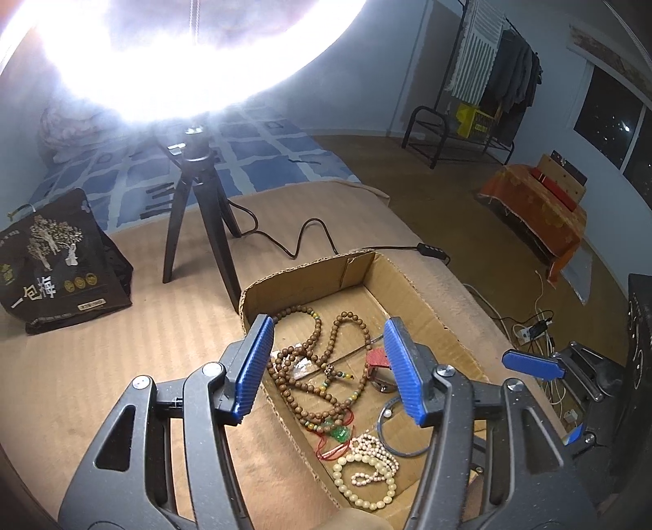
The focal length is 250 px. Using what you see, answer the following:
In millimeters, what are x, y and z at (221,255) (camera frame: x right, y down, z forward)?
(-106, -1, 238)

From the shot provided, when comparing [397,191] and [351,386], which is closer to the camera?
[351,386]

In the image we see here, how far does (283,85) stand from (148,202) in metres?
1.26

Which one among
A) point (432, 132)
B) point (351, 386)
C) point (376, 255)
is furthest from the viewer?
point (432, 132)

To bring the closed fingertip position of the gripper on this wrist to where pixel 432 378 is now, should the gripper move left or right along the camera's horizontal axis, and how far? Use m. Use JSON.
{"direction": "right", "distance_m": 0.036}

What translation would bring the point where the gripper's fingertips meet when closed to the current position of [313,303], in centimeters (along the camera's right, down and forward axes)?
(-1.5, 1.9, 16.2)

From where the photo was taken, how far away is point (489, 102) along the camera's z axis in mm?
1512

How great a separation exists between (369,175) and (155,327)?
1267 millimetres

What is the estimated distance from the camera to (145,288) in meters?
0.26

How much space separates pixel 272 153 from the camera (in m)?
0.59

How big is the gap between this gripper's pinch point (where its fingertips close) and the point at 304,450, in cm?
11.1

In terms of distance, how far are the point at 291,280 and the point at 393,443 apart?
197 mm

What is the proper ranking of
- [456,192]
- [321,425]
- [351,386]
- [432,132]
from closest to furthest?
[321,425] → [351,386] → [456,192] → [432,132]

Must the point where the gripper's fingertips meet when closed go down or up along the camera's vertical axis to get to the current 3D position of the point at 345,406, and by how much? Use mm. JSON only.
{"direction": "down", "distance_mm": 105}

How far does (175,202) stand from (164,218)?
179 mm

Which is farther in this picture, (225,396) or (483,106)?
(483,106)

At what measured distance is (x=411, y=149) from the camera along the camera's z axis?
5.707 feet

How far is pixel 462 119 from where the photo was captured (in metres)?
1.54

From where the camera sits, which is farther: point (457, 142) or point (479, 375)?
point (457, 142)

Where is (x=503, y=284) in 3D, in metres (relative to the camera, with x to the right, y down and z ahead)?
(0.753, 0.118, 0.874)

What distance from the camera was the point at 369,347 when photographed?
26.0cm

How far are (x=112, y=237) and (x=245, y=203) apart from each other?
0.813 ft

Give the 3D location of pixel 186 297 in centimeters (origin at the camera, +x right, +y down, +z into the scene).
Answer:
(-17.1, 5.0, 27.0)

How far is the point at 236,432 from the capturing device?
181 millimetres

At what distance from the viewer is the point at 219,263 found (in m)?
0.24

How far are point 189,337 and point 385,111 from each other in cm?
200.0

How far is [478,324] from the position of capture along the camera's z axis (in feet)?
1.03
